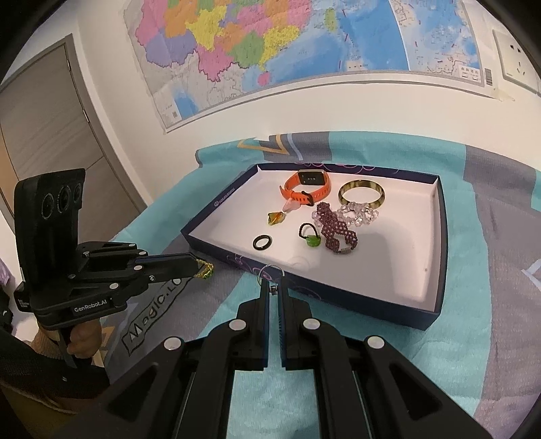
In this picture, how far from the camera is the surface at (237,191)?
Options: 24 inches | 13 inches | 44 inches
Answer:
13 inches
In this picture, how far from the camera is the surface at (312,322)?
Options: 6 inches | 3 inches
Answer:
3 inches
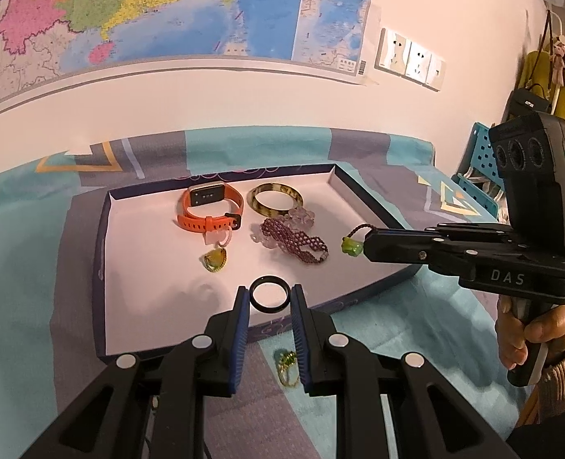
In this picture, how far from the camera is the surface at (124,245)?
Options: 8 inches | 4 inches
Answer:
8 inches
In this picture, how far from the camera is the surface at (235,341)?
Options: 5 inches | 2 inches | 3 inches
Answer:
3 inches
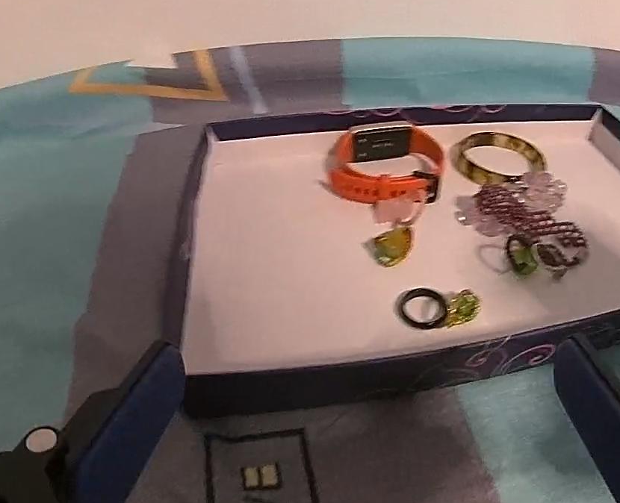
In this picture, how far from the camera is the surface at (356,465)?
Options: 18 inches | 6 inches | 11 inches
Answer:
6 inches
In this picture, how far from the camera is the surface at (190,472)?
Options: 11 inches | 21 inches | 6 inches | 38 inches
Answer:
6 inches
